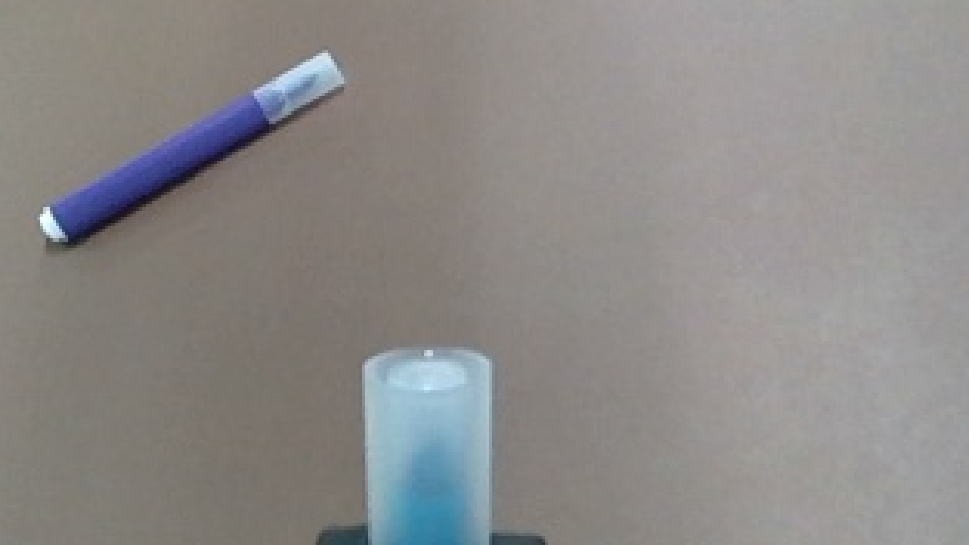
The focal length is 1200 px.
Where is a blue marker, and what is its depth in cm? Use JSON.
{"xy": [286, 94], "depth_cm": 48.9}
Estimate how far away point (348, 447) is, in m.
0.39
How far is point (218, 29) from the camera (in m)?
0.54
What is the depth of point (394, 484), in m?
0.14
